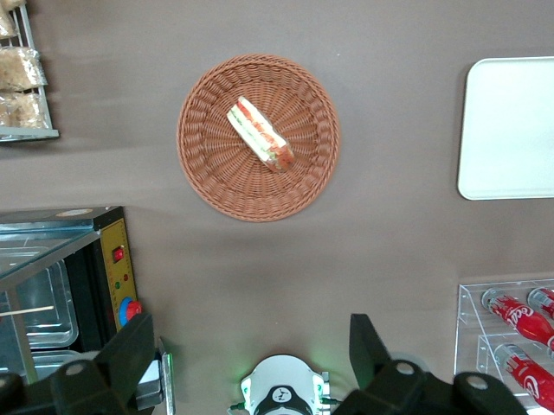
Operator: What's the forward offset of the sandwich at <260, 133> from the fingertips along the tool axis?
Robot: 40.9 cm
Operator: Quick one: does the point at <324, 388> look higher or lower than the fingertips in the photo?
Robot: lower
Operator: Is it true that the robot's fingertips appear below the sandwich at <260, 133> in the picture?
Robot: yes
